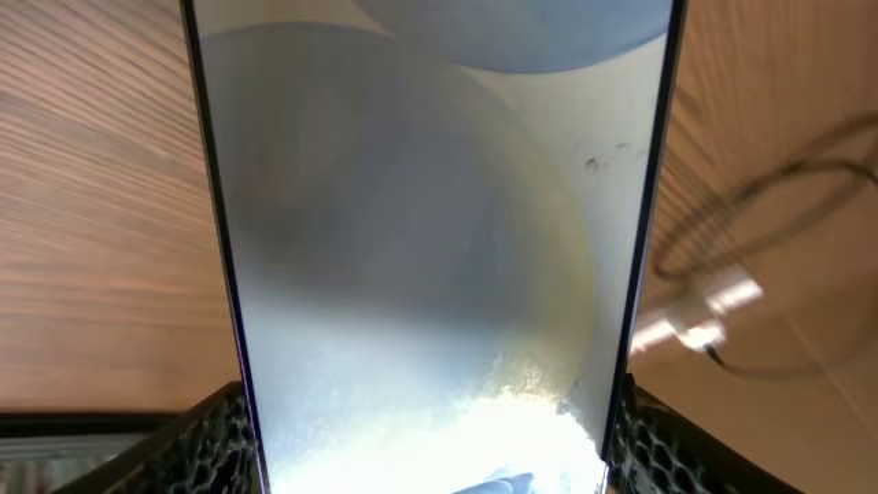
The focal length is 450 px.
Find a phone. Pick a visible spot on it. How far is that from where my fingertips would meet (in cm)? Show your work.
Where the fingertips would meet: at (435, 406), depth ~ 9.5 cm
Phone: at (434, 131), depth ~ 7.3 cm
Forward = object depth - fingertip depth = 7.3 - 9.5 = -2.2 cm
Right of the fingertips ~ 0.0 cm
Down from the fingertips ~ -5.3 cm
Total distance = sqrt(forward**2 + right**2 + down**2) = sqrt((-2.2)**2 + 0.0**2 + (-5.3)**2) = 5.7 cm
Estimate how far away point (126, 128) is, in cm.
16.6
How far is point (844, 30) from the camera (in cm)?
23.0
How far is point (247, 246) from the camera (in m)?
0.078
